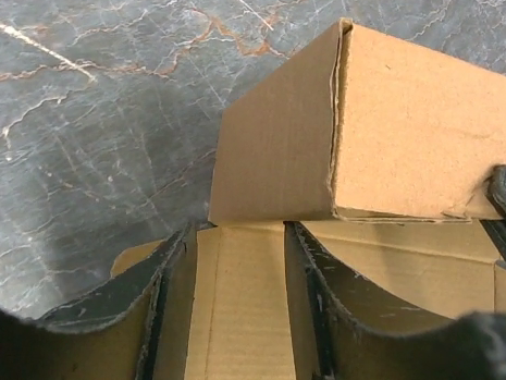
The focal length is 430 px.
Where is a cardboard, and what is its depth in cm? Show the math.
Position in the image: (373, 127)
Endpoints: (397, 40), (399, 220)
Size in the image = sqrt((399 - 397)^2 + (220 - 40)^2) = 180 px
True size: about 5.0 cm
Distance from the camera = focal length * true size / size in the image = 430 * 5.0 / 180 = 11.9 cm
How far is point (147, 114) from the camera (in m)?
0.179
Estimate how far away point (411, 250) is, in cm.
22.1
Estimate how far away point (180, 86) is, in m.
0.186
